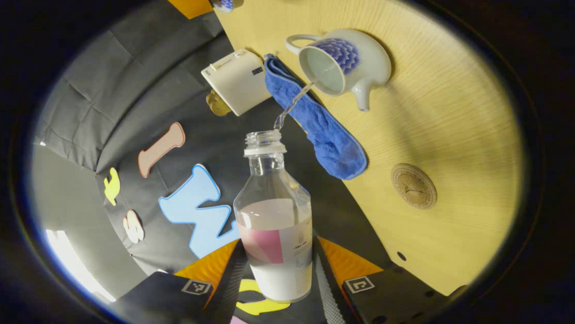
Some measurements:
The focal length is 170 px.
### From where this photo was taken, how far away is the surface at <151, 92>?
roughly 63.9 centimeters

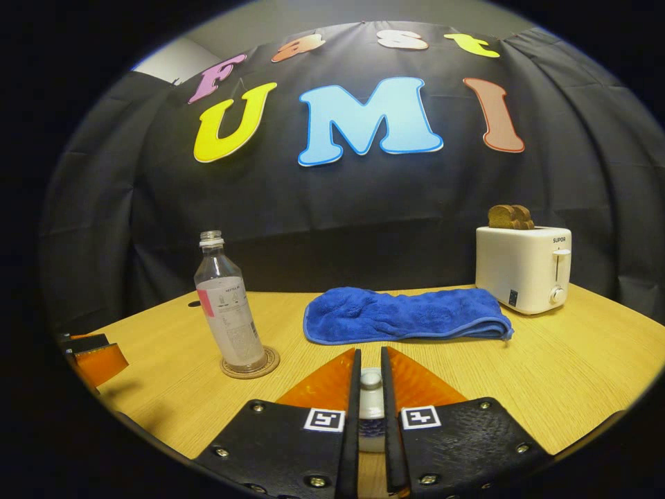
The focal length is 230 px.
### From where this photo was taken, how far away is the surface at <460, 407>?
roughly 5.3 centimeters

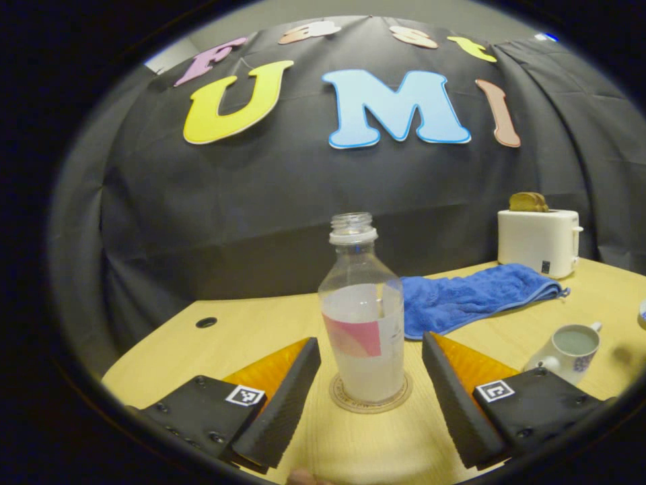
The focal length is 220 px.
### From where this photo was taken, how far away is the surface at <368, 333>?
roughly 13.4 centimeters

